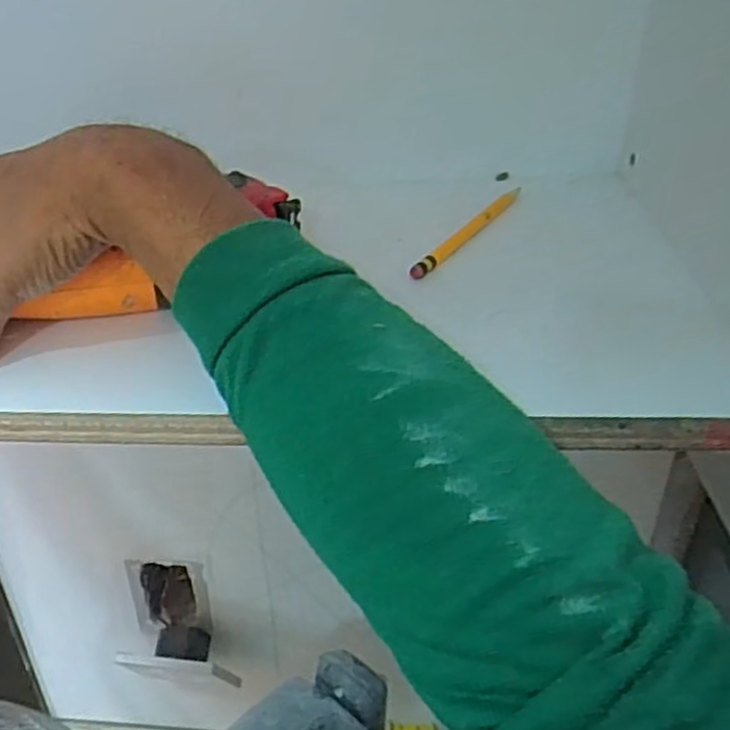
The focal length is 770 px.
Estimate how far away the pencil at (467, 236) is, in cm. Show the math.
Edge pixels: (410, 277), (520, 189)
True size across the view ≈ 8.3 cm
Apparent size = sqrt((520 - 410)^2 + (277 - 189)^2) = 141 px
Distance from the camera = focal length * true size / apparent size = 770 * 8.3 / 141 = 45.3 cm
